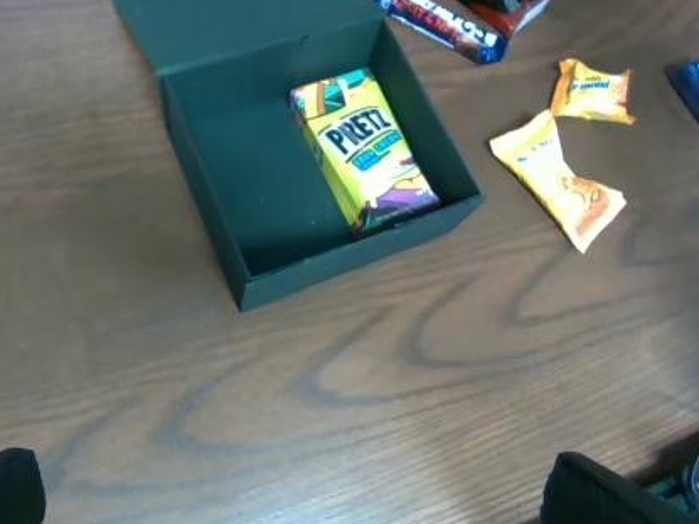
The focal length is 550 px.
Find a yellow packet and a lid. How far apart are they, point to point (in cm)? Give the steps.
Yellow packet: pixel (581, 203), depth ~ 49.7 cm
Lid: pixel (196, 21), depth ~ 45.3 cm
Offset across the image ~ 37.4 cm
Depth offset = 49.7 - 45.3 = 4.4 cm
Total distance = sqrt(offset across the image**2 + depth offset**2) = sqrt(37.4**2 + 4.4**2) = 37.7 cm
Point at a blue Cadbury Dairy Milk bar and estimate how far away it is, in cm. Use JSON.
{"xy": [410, 7], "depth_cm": 53.6}
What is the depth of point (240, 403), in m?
0.429
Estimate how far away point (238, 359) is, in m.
0.439
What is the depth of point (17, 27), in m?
0.504
